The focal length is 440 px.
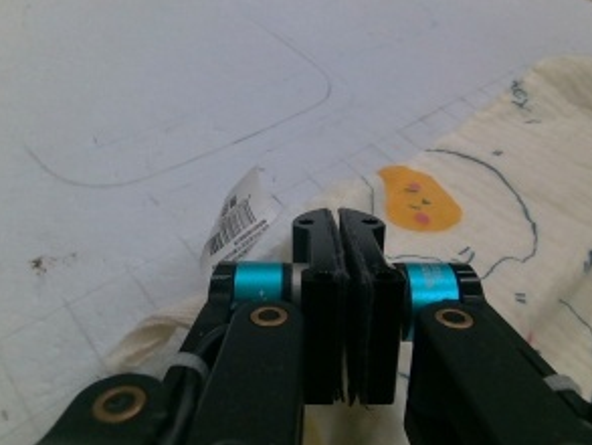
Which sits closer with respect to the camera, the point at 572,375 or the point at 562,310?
the point at 572,375

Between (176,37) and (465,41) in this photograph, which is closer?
(176,37)

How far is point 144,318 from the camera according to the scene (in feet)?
0.41

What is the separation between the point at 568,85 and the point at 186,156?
0.19m

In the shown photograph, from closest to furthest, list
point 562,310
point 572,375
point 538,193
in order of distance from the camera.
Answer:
point 572,375 → point 562,310 → point 538,193

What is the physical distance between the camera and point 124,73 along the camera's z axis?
7.98 inches

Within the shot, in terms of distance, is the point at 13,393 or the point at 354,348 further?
the point at 13,393

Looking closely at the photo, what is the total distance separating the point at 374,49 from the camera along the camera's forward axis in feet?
0.87

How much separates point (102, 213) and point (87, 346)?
0.05m

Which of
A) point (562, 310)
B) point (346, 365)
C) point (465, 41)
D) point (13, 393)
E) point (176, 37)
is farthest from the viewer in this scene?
point (465, 41)

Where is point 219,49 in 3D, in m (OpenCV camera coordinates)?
(-0.041, -0.092, 0.232)

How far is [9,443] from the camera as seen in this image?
0.10 meters

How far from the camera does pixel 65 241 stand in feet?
0.46

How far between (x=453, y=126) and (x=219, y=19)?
0.15 metres

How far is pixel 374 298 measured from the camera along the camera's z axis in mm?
76

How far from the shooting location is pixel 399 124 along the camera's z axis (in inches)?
8.61

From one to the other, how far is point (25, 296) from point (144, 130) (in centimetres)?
8.3

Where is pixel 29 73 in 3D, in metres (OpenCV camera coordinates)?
(-0.117, -0.065, 0.191)

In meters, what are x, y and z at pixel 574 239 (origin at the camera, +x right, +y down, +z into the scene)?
(0.106, 0.007, 0.167)

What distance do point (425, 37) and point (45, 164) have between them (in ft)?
0.80

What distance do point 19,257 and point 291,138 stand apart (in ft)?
0.38

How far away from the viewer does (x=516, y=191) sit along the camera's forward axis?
0.582 ft

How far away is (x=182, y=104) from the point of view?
0.20 meters
